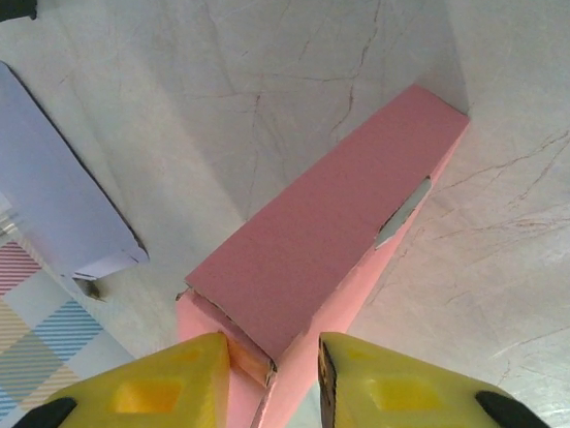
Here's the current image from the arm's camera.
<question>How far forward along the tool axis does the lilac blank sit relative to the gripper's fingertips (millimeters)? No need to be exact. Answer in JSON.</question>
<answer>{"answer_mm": 344}</answer>
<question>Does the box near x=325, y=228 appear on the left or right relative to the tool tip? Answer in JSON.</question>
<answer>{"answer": "right"}</answer>
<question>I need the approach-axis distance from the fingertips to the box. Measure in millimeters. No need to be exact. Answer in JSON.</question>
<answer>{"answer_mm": 29}</answer>
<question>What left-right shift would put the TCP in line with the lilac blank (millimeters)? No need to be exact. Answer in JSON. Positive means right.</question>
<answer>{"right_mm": -252}</answer>
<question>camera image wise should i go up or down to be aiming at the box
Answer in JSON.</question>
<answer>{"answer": "up"}</answer>
